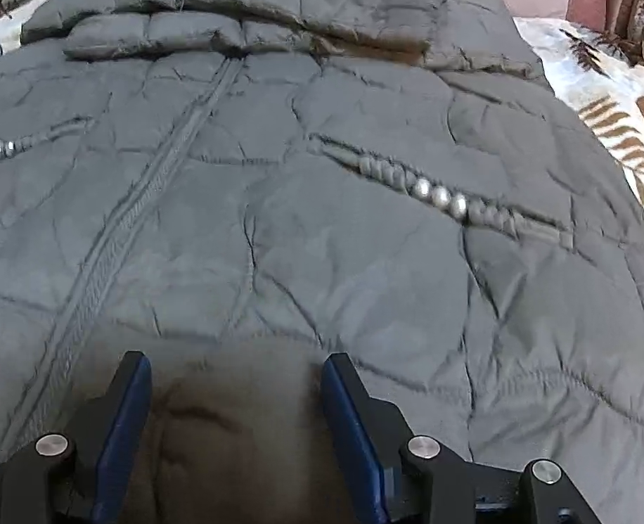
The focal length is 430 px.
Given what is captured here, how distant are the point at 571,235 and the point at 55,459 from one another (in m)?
0.20

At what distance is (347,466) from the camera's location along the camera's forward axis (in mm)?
89

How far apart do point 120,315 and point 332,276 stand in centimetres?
7.1

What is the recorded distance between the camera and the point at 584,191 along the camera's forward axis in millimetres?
191

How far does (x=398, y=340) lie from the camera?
133 mm

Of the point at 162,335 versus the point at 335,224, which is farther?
the point at 335,224

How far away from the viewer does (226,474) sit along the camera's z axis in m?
0.10

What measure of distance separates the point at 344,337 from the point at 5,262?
12.6 cm

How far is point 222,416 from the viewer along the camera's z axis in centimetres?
11.0

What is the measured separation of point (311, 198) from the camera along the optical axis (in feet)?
0.56

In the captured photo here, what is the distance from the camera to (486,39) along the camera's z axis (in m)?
0.29

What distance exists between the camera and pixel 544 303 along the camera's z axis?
142 mm

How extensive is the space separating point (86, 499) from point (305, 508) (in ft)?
0.19

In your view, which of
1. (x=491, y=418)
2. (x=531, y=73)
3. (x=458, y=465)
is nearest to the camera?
(x=458, y=465)

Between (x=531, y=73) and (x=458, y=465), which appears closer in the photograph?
(x=458, y=465)

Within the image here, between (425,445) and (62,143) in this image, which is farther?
(62,143)

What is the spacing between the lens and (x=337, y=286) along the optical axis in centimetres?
14.4

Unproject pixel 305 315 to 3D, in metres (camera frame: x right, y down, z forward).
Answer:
(-0.005, 0.017, 0.135)

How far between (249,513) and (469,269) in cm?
11.1

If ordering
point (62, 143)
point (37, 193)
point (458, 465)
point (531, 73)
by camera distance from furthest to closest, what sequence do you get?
point (531, 73)
point (62, 143)
point (37, 193)
point (458, 465)

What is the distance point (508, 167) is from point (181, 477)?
191mm

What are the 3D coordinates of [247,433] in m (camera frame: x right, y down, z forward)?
(-0.019, 0.046, 0.108)

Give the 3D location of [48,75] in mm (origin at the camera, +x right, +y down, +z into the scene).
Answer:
(-187, -134, 239)
